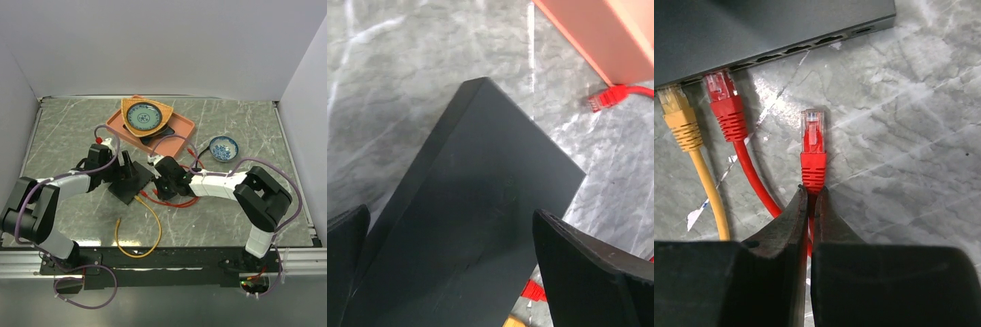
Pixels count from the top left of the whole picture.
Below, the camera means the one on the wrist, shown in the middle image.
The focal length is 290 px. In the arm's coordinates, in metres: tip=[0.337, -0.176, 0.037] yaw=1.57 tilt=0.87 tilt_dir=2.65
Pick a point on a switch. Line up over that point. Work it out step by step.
Switch: pixel (468, 223)
Spot straight below the gripper: (448, 214)
Gap right in the picture ≈ 0.012 m
Gap up in the picture ≈ -0.005 m
Picture right, in the arm's axes = (cos(yaw), sin(yaw)) = (cos(1.57), sin(1.57)) = (0.001, 1.000)
Picture up, in the arm's axes = (-sin(yaw), cos(yaw)) = (-1.000, 0.001)
Move = gap right * picture right + gap up * picture up = 0.012 * (0.001, 1.000) + (-0.005) * (-1.000, 0.001) = (0.005, 0.012) m
Goal = tip + move = (0.337, -0.176) + (0.005, 0.012) = (0.342, -0.164) m
Distance to move = sqrt(0.005^2 + 0.012^2) = 0.013 m
Lined up before moving (within 0.02 m)? 0.013 < 0.02, so yes
